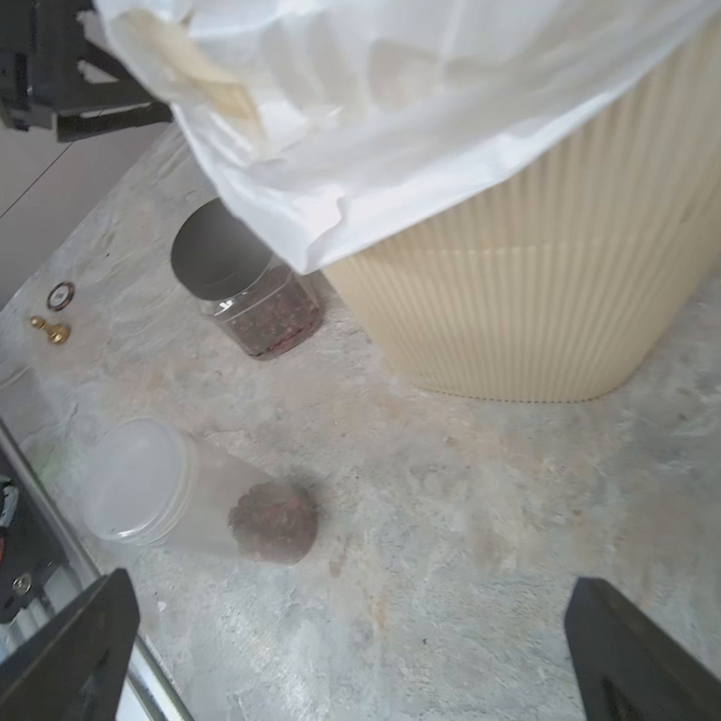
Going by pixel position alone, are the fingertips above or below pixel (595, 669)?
above
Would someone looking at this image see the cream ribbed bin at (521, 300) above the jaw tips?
yes
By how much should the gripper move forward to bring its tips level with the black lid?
276 mm
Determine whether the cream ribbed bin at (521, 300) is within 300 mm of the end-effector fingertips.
yes
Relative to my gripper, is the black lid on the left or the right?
left
